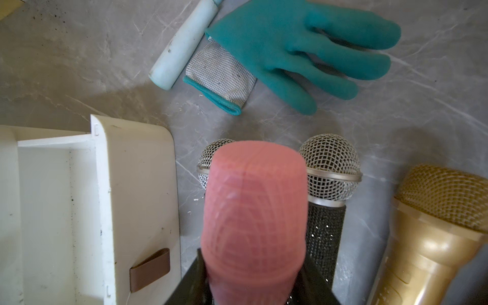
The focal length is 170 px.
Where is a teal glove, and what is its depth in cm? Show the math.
Position in the image: (290, 52)
Edges: (215, 41), (387, 72)
Size in the image = √((387 - 215)² + (72 - 41)²) = 175 px
Physical size ≈ 14.9 cm
Distance = focal length × physical size / size in the image = 170 × 14.9 / 175 = 14.5 cm
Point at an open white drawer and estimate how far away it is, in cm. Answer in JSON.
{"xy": [52, 197], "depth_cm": 22.6}
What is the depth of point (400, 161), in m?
0.145
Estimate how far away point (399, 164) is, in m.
0.145
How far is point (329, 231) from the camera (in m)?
0.127
